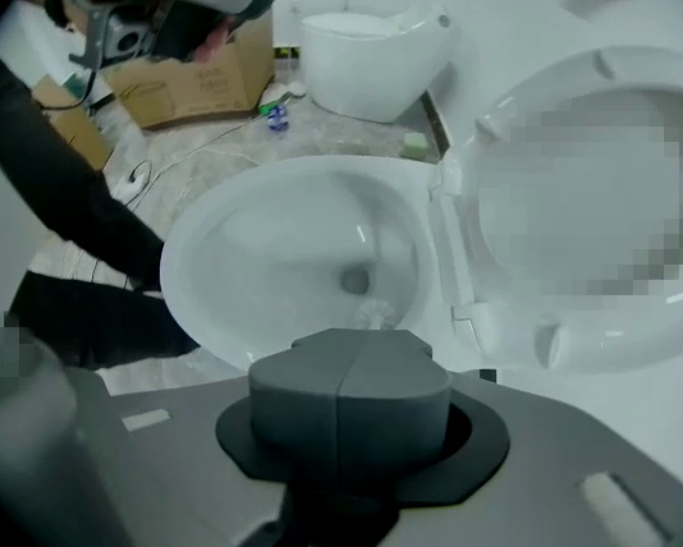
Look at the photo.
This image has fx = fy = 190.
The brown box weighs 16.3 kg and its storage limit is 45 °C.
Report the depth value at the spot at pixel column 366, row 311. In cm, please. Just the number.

43.9

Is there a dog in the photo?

No, there is no dog in the photo.

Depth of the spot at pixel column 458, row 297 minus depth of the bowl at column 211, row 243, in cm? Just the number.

-5.6

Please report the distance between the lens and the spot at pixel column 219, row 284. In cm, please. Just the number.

29.8

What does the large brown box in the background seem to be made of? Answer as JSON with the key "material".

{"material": "cardboard"}

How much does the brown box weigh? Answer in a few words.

It weighs 16.3 kg.

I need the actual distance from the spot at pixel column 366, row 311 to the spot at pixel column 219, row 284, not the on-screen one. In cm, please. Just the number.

30.4

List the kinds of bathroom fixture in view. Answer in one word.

Toilets

